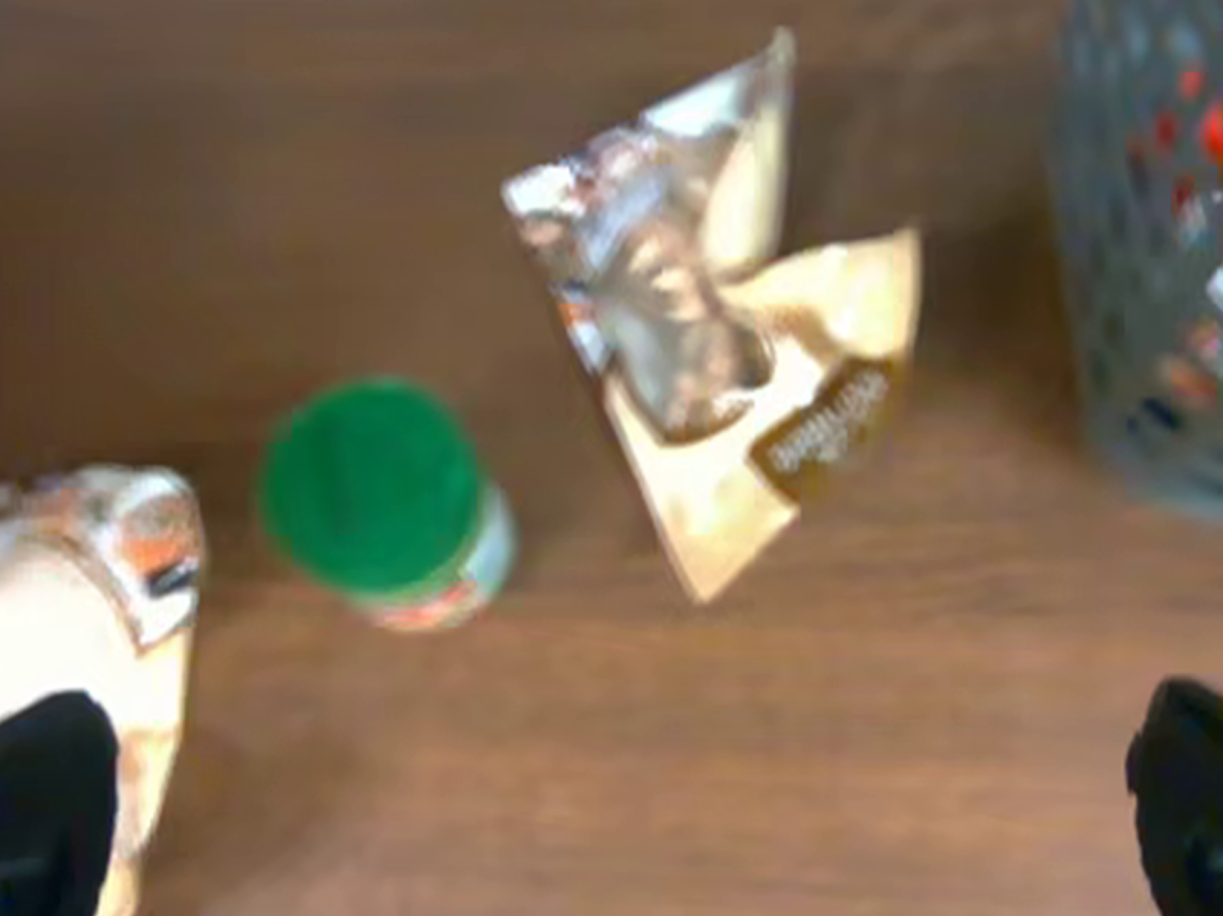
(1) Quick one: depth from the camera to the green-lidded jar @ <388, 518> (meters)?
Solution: About 0.288 meters
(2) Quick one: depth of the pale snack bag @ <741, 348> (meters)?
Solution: About 0.358 meters
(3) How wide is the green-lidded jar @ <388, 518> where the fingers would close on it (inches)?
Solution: About 2.4 inches
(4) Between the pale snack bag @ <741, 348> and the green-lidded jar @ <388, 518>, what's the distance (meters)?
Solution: About 0.145 meters
